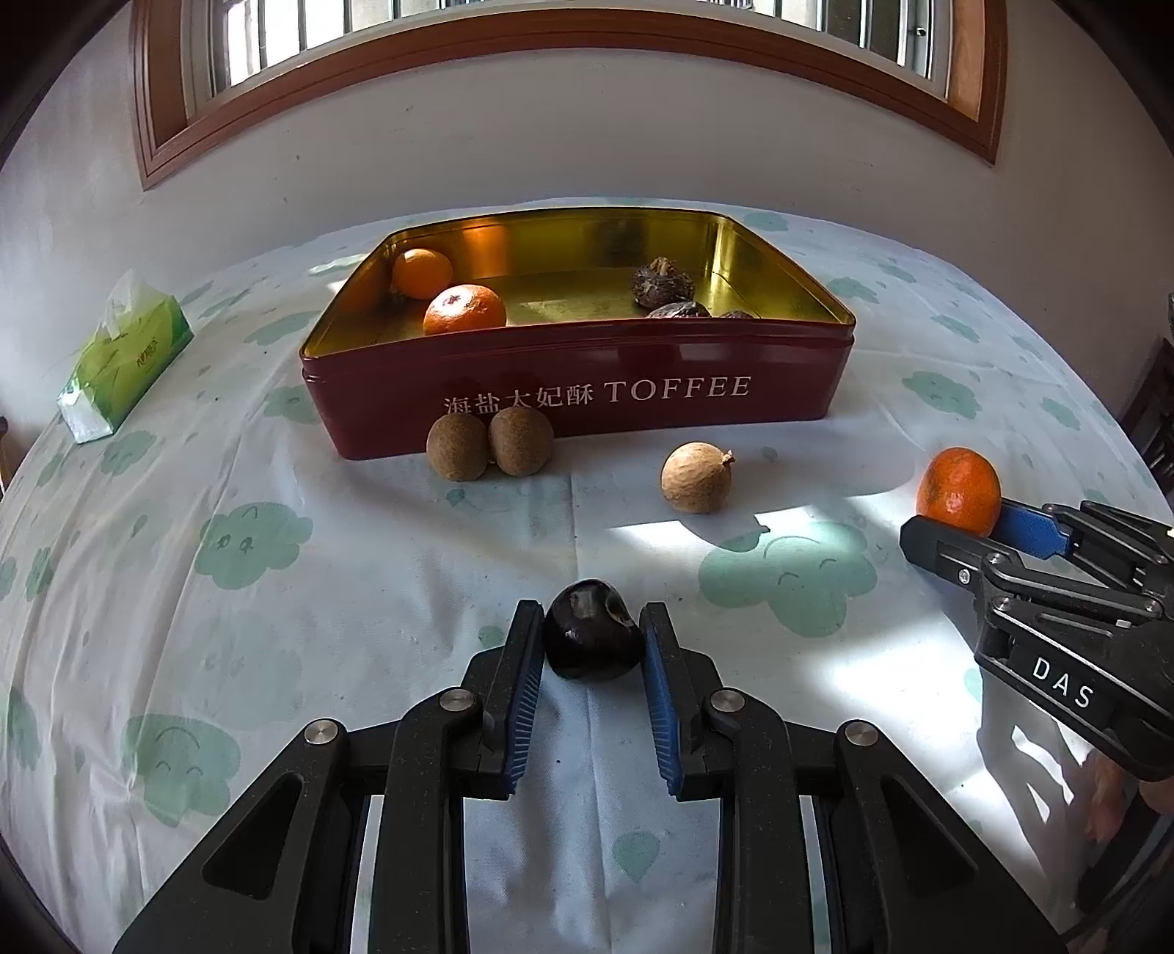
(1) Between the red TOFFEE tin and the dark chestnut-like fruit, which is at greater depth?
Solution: the red TOFFEE tin
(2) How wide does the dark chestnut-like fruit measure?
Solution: 24 millimetres
